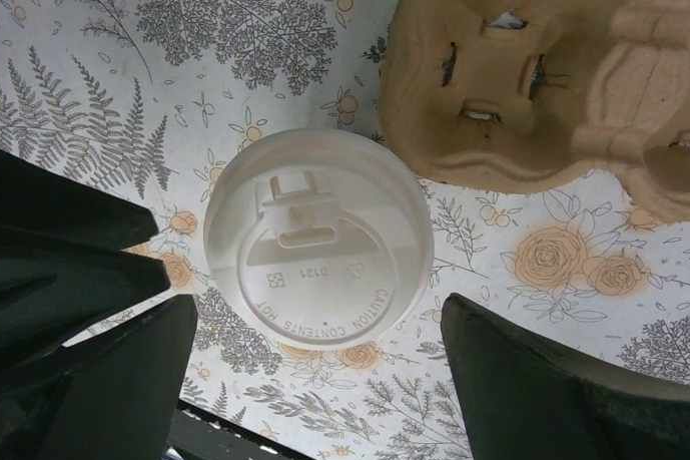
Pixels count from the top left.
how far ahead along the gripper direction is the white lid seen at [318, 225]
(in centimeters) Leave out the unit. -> 2.2
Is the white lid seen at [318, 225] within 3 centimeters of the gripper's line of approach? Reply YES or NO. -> YES
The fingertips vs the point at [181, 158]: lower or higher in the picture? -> lower
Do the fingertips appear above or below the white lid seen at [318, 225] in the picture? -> below
